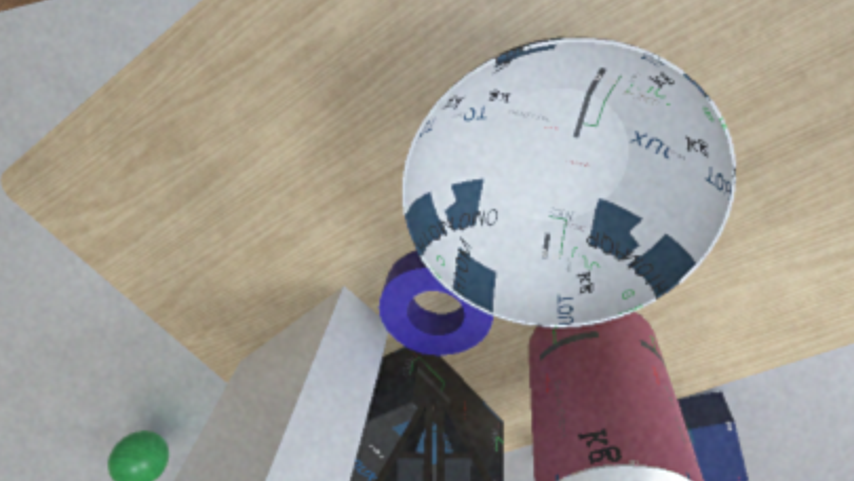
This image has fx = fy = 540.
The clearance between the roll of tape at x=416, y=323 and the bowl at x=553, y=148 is 2.0 centimetres.
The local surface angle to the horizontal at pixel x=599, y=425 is 90°.
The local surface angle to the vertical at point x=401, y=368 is 0°.
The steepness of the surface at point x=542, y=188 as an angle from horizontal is 0°.
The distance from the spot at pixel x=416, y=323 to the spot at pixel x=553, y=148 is 12.5 centimetres.
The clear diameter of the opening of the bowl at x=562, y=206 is 12.7 centimetres.
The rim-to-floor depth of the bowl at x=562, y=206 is 4.4 centimetres.
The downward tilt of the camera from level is 55°.
